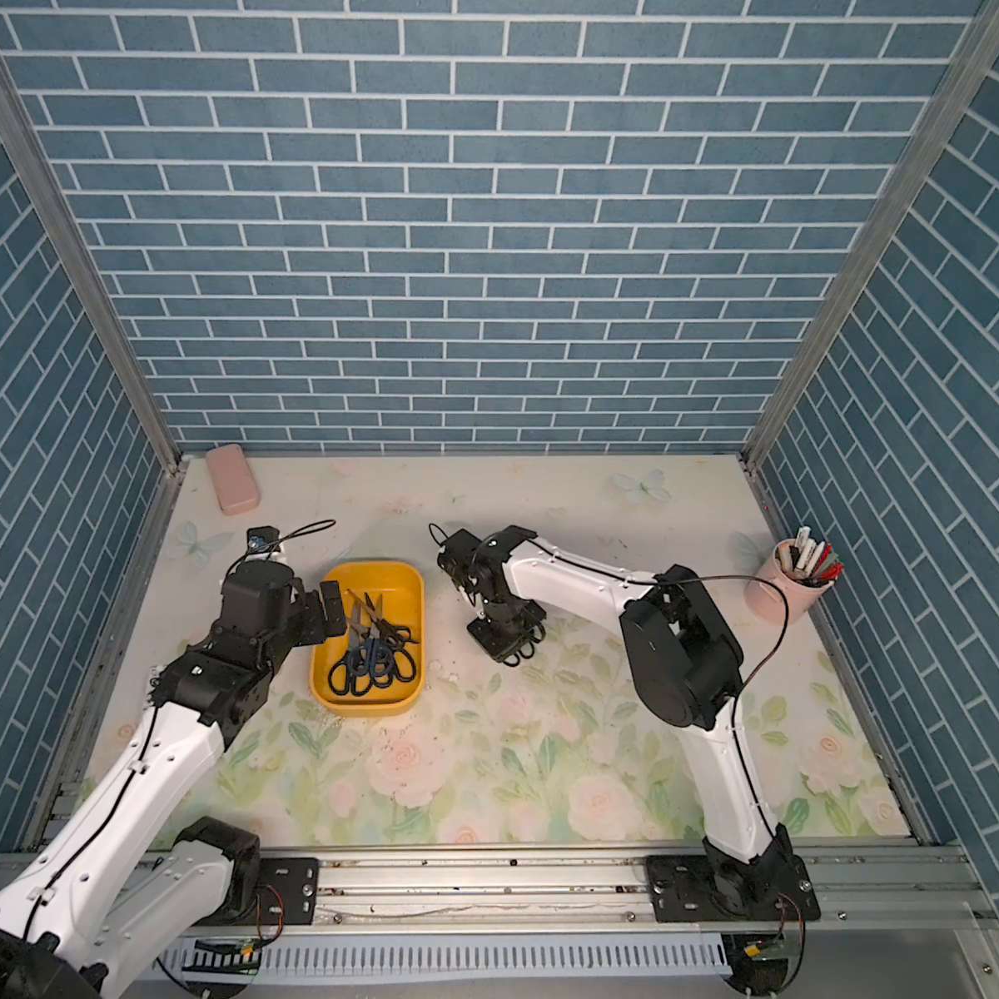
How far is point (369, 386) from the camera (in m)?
1.145
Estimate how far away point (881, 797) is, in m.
0.842
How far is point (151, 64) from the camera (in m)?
0.757
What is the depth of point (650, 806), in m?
0.824
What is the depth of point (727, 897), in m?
0.675
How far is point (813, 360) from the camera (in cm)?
107.7
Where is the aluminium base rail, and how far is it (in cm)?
(395, 897), 76.3 cm
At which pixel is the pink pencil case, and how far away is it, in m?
(234, 481), 1.169 m
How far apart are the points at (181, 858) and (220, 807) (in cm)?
21.9
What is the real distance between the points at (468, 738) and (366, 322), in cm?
68.6
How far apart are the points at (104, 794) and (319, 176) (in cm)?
79.3
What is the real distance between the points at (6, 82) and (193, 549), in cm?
69.3
